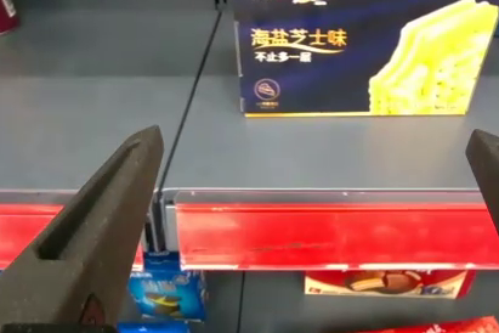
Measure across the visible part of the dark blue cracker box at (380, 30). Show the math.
Real size ~ 16.4 cm
Endpoints: (236, 32), (494, 30)
Apparent size = sqrt((494 - 236)**2 + (32 - 30)**2) = 258 px
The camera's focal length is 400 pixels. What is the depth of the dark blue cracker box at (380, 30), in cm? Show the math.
Distance = focal length * real size / apparent size = 400 * 16.4 / 258 = 25.4 cm
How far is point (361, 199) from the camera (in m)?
0.232
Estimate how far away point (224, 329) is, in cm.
59.1
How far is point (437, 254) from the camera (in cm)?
23.9
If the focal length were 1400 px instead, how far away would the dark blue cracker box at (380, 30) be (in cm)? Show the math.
Distance = focal length * real size / apparent size = 1400 * 16.4 / 258 = 89.0 cm
